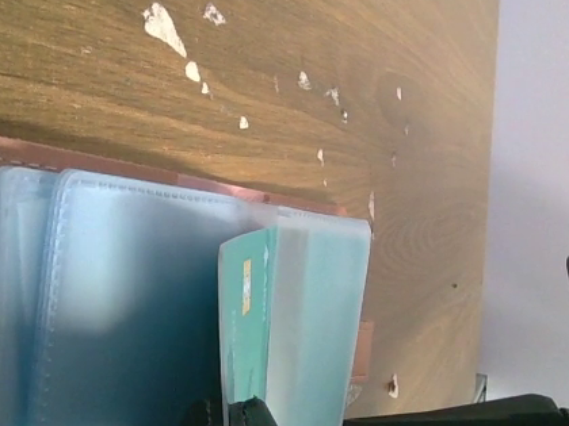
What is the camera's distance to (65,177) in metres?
0.077

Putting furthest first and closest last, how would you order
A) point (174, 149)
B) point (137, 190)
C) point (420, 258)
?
point (420, 258), point (174, 149), point (137, 190)

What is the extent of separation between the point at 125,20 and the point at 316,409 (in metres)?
0.114

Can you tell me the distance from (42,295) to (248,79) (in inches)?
3.24

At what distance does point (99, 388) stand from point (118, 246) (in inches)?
0.93

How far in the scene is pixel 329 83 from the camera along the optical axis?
0.184m

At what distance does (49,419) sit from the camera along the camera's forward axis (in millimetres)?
75

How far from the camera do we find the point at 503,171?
0.606 m

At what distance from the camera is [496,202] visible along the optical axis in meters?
0.611

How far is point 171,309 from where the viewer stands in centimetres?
9.6

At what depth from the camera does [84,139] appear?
0.089m

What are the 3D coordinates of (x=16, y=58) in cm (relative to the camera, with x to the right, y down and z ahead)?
(-4.0, -2.3, 7.7)

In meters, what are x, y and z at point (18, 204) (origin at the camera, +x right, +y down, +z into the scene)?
(-0.037, -0.001, 0.070)

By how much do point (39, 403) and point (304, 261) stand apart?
8.3 cm

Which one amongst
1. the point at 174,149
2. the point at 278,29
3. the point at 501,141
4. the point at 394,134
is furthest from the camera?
the point at 501,141

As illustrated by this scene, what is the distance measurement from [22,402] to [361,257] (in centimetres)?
11.0

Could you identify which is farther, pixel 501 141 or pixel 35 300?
pixel 501 141

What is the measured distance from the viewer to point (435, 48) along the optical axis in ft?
1.053

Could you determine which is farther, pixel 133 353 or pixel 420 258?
pixel 420 258

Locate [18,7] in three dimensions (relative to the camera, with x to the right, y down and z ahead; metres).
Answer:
(-0.040, -0.031, 0.077)

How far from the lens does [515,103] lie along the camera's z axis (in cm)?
59.7

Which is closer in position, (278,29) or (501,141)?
(278,29)

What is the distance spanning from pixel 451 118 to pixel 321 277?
0.259 m
